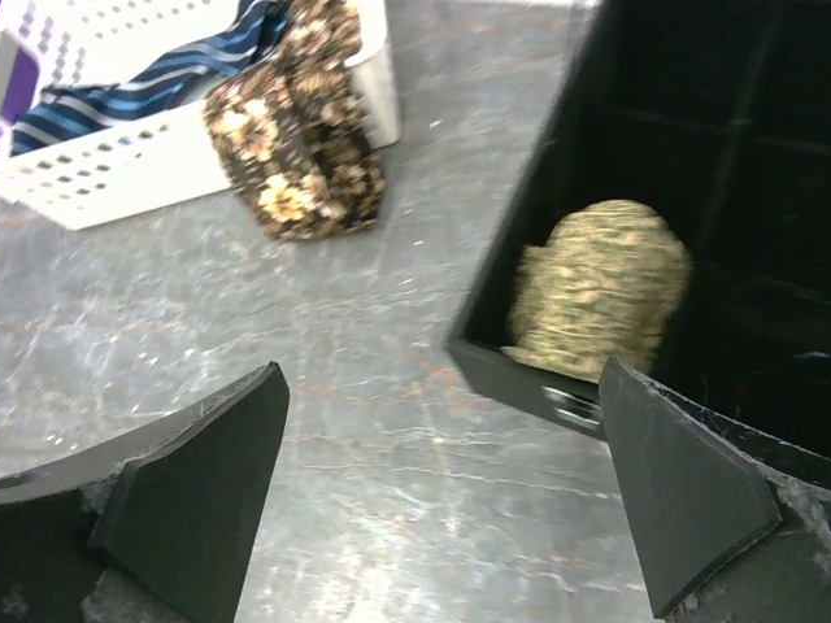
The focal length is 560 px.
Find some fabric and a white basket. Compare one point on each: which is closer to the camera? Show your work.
Fabric: at (283, 110), depth ≈ 30.9 cm
White basket: at (142, 165), depth ≈ 37.6 cm
Compare the depths: 30.9 < 37.6
Closer: fabric
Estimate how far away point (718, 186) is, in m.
0.272
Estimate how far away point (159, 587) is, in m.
0.085
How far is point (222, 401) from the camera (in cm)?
11.3
